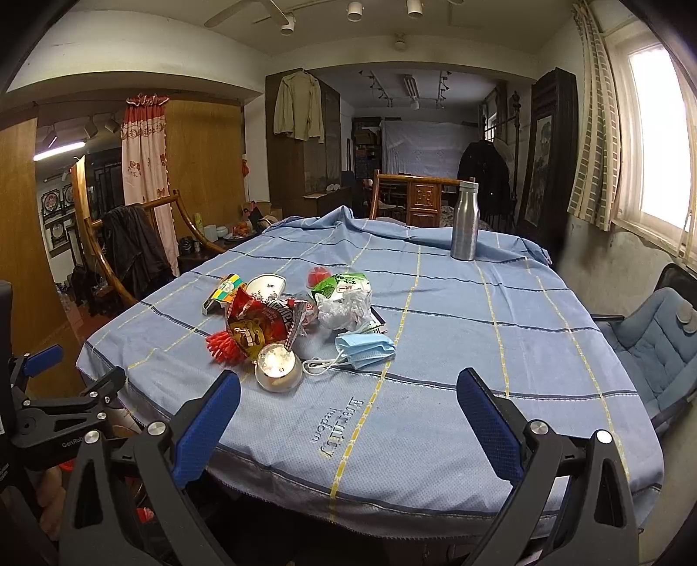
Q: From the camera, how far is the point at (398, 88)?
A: 3.29 metres.
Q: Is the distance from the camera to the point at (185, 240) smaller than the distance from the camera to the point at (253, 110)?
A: Yes.
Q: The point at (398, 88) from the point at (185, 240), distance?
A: 3.84 metres.
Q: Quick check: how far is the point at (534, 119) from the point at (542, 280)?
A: 1.97 metres.
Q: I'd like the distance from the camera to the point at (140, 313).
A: 0.41 metres.
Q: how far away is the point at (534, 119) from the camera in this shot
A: 1.43 metres.
